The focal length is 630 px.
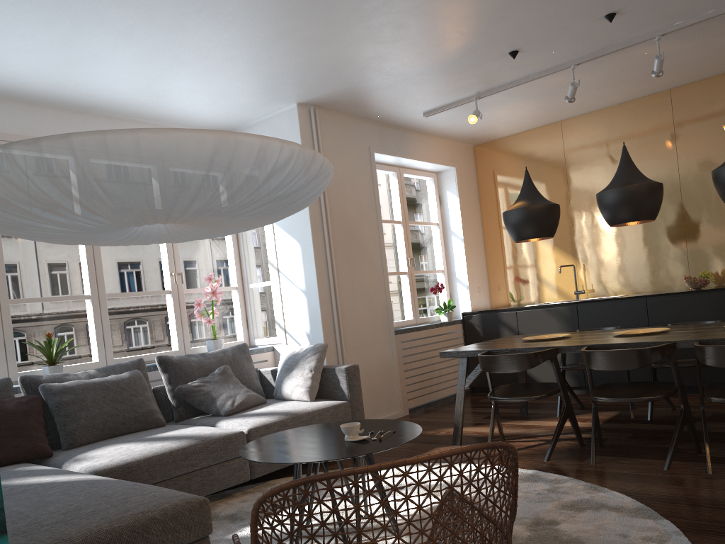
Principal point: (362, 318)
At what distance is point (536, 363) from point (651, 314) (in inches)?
89.6

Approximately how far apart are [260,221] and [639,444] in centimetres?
284

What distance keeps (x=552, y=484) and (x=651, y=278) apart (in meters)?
3.61

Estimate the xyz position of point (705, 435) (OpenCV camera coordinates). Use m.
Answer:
(1.85, 0.63, 3.37)

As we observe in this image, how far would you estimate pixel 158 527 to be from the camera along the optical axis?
223cm

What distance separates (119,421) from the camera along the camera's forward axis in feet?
12.6

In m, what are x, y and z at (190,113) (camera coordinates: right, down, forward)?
(-1.40, -1.67, 5.10)

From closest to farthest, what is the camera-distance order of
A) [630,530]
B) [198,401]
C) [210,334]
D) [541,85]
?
[630,530] < [198,401] < [541,85] < [210,334]

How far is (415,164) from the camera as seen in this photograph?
6569 millimetres

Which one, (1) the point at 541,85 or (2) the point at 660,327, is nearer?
(2) the point at 660,327

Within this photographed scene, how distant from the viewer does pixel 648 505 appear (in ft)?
9.51

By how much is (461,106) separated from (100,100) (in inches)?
121

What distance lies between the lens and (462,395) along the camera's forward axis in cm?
449

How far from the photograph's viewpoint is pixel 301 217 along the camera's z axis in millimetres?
5217

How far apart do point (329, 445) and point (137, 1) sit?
8.25ft

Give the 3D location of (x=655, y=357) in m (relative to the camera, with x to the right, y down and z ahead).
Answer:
(1.59, 0.21, 3.40)

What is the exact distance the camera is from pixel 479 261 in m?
7.21

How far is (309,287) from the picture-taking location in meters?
5.24

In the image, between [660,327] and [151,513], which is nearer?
[151,513]

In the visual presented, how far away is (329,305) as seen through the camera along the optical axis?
5.26m

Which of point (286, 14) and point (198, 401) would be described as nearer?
point (286, 14)

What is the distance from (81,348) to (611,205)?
169ft

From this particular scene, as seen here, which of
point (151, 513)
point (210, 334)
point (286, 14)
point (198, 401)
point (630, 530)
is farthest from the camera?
point (210, 334)
